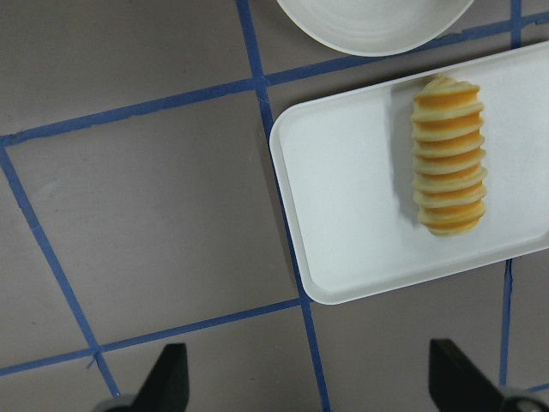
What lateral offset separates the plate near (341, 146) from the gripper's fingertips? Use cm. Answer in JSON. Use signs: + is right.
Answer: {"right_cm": 5.0}
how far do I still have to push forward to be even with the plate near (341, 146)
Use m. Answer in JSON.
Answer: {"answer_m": 0.236}
